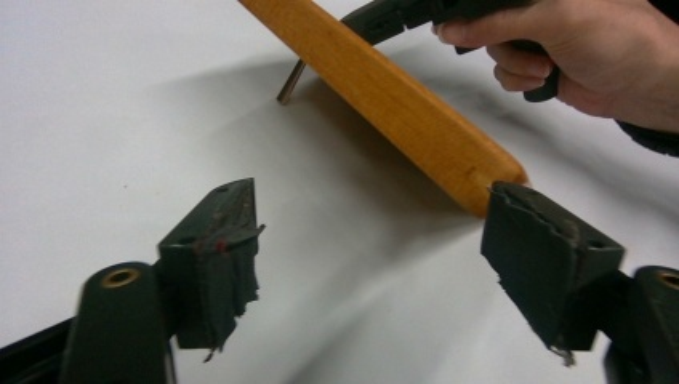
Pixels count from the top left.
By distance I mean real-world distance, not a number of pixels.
Operator: How far off is point (631, 365) from point (402, 357)?
Robot: approximately 3.9 in
Operator: Tell me how far into the scene point (402, 357) sits, measured from the camera.
Robot: approximately 5.9 in
Operator: How much farther from the camera is point (10, 167) than point (631, 365)?
Robot: approximately 4.2 in
